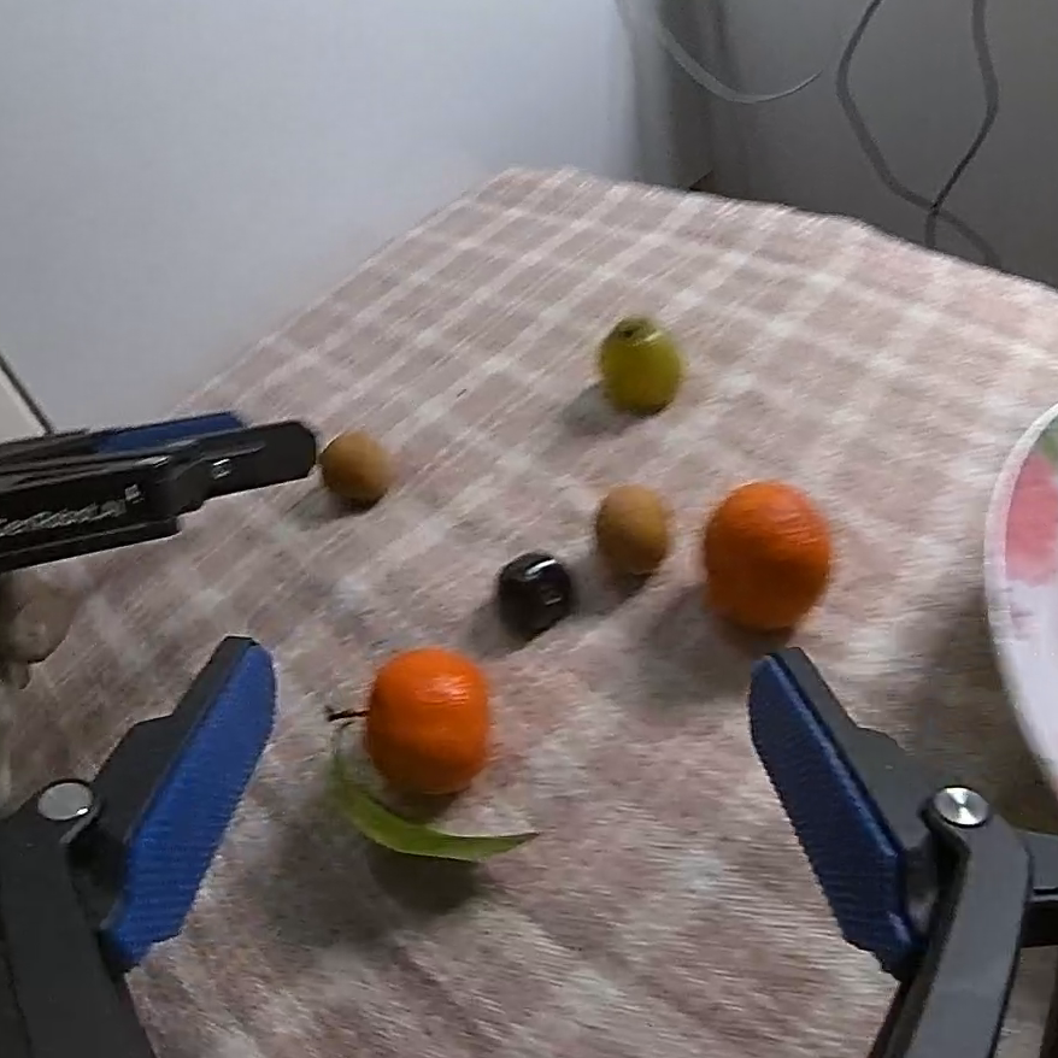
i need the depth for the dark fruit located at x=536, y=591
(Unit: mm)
The depth is 213 mm.
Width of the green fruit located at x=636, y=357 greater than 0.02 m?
yep
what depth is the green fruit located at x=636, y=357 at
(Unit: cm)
26.8 cm from the camera.
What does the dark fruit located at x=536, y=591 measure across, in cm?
That'd be about 2.3 cm.
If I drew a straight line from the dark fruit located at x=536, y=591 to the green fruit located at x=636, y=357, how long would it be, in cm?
About 10.1 cm, straight-line.
